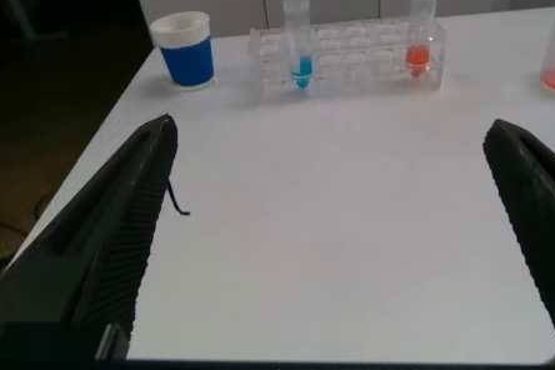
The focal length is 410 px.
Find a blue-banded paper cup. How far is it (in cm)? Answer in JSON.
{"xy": [179, 29], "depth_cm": 56.3}
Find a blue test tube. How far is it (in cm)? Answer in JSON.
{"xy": [295, 4], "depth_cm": 47.3}
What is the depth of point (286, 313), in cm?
29.3
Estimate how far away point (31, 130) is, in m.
2.10
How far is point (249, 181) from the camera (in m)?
0.41
